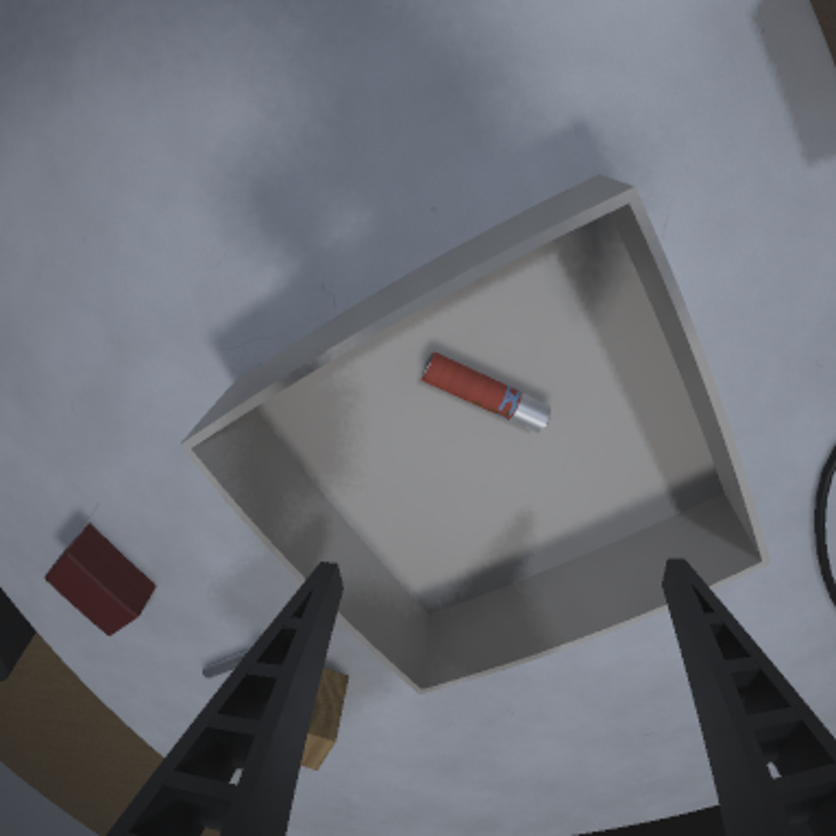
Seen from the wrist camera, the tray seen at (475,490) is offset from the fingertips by 1.0 cm left.
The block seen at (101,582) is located 21.8 cm from the end effector's fingertips.
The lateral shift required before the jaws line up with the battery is 0.5 cm left.
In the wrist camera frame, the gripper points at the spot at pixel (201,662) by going down.
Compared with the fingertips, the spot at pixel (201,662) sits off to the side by 17.5 cm left.
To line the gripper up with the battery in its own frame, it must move 1.0 cm up.
